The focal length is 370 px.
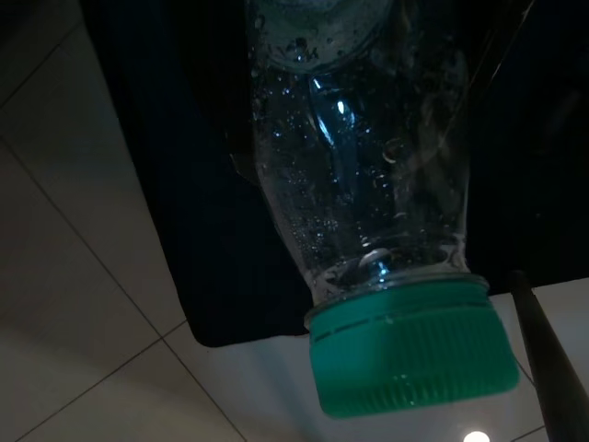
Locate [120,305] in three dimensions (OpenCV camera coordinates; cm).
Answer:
(-41.4, 18.5, 85.3)

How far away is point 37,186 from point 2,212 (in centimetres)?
12.0

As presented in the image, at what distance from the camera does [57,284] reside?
87.4 cm

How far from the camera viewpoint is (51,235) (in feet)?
2.809

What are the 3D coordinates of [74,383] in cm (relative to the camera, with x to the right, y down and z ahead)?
(-56.6, 40.1, 92.0)

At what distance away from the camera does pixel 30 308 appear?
90.0 cm

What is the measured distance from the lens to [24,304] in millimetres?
901

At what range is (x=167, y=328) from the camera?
0.844m

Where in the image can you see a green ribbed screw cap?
[409,345]

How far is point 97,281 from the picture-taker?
2.800 ft

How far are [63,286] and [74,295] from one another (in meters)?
0.032

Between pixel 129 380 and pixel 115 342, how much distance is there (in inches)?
4.14

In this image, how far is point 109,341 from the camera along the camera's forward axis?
87.5 cm

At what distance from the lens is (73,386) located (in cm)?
92.2

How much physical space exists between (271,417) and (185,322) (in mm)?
303

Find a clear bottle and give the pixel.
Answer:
(368, 184)
